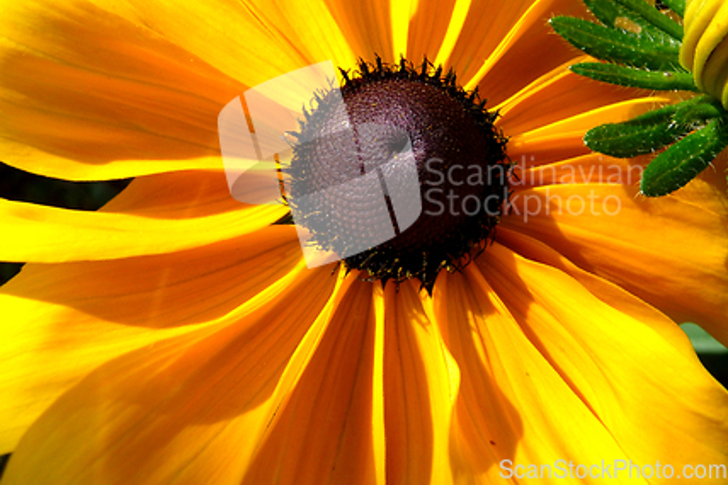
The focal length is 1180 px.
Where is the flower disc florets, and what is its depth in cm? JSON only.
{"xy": [400, 162], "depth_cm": 9.9}
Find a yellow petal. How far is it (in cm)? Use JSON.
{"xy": [179, 5], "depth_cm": 10.8}
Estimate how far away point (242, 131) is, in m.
0.111
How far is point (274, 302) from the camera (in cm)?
10.6
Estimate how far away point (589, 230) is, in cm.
10.8
